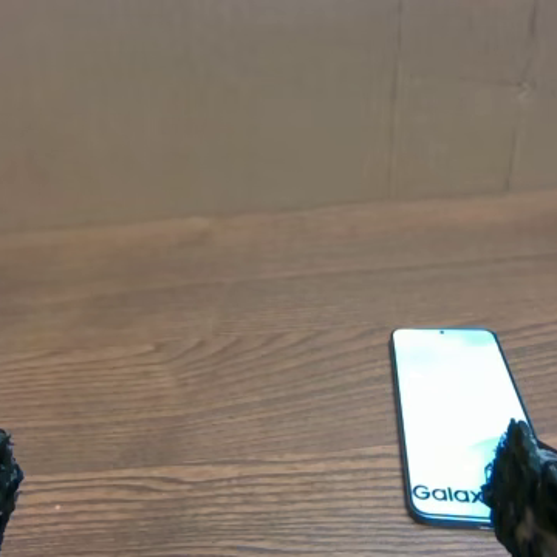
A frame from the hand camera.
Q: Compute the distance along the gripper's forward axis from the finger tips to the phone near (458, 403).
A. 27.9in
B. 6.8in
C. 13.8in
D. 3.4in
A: B.
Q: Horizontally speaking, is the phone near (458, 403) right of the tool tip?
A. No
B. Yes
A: B.
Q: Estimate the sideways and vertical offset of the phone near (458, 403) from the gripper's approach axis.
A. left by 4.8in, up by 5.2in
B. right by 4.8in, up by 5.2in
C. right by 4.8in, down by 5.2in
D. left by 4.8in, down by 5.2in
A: C.
